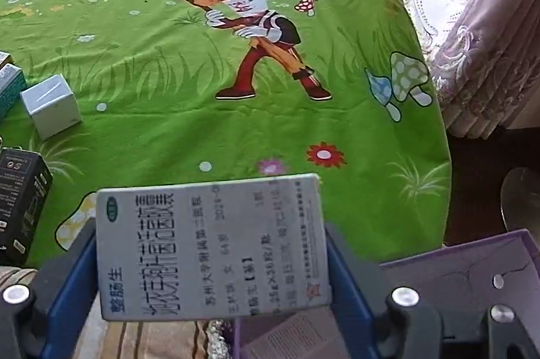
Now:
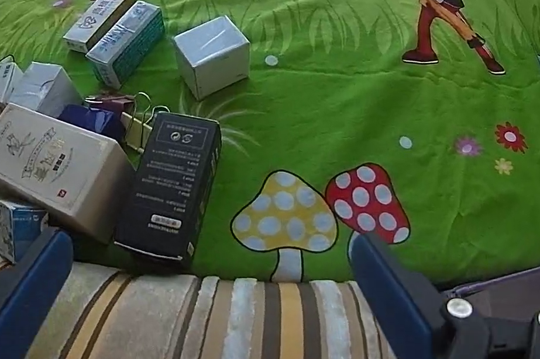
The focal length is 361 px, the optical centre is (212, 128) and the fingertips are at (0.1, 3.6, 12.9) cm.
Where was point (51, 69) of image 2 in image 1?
out of view
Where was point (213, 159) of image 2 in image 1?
[38, 182]
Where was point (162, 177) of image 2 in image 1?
out of view
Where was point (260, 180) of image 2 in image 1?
[79, 200]
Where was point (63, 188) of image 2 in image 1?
out of view
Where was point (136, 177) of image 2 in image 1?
out of view
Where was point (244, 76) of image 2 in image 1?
[77, 120]
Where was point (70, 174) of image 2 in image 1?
out of view
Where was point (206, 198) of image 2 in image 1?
[35, 212]
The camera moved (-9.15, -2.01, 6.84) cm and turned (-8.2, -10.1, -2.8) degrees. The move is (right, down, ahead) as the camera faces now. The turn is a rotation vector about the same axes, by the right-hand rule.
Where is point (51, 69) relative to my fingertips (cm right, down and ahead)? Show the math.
In image 1: out of view, so can't triangulate
Estimated depth ≈ 23.9 cm
Right of the camera ≈ -11.7 cm
Down from the camera ≈ -4.2 cm
From the fingertips = (right, down, depth) − fingertips = (-11.7, -4.2, 23.9) − (0.1, 3.6, 12.9) = (-11.8, -7.8, 11.0) cm
Would the fingertips close on that exact spot? no
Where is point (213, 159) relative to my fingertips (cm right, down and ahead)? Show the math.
In image 1: (38, 182)
Lens distortion: too large to triangulate
Estimated depth ≈ 21.3 cm
Right of the camera = (x − centre x) × depth / focal length = (213 − 212) × 21.3 / 361 = 0.1 cm
Down from the camera = (y − centre y) × depth / focal length = (159 − 128) × 21.3 / 361 = 1.8 cm
From the fingertips = (right, down, depth) − fingertips = (0.1, 1.8, 21.3) − (0.1, 3.6, 12.9) = (0.0, -1.8, 8.4) cm
Would the fingertips close on that exact spot? no
